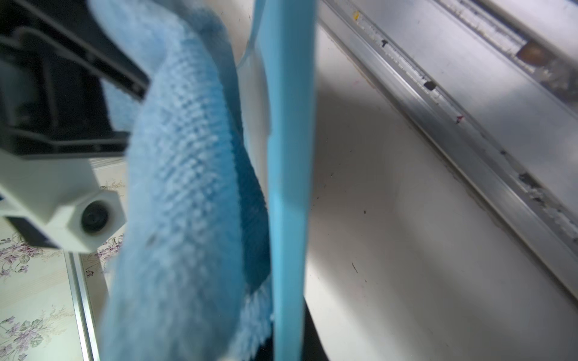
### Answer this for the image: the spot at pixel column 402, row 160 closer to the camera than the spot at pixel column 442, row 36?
No

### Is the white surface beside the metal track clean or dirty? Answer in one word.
Dirty

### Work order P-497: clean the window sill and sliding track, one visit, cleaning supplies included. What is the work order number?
The work order number is P-497.

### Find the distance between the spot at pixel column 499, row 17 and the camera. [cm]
Approximately 8 centimetres

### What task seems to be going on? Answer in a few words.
Wiping down a dirty surface

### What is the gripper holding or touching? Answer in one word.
Cloth

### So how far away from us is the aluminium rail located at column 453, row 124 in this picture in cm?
Approximately 10 centimetres

